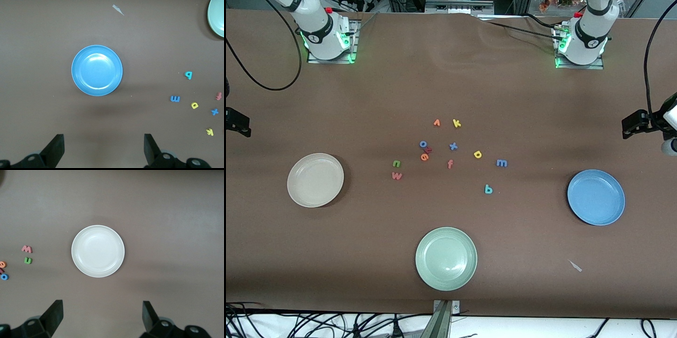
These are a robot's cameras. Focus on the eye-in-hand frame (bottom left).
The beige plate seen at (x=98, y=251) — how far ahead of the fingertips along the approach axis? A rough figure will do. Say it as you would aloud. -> Thirty-seven centimetres
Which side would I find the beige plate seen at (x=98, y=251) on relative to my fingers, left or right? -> Left
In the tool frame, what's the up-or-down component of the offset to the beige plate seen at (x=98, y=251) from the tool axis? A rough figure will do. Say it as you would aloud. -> Up three centimetres
